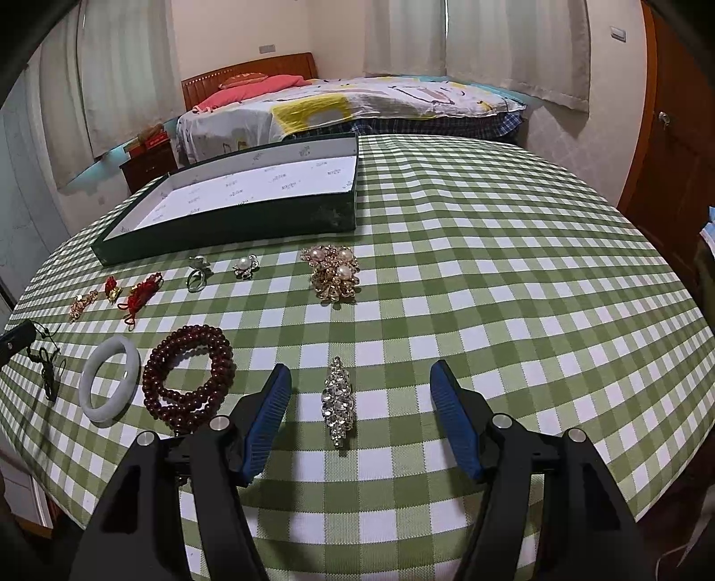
range the pearl brooch at (332,273) to the crystal brooch at (340,402): 0.082 m
measured depth of the point at (170,381): 0.129 m
Distance (the point at (354,384), the point at (440,133)): 1.017 m
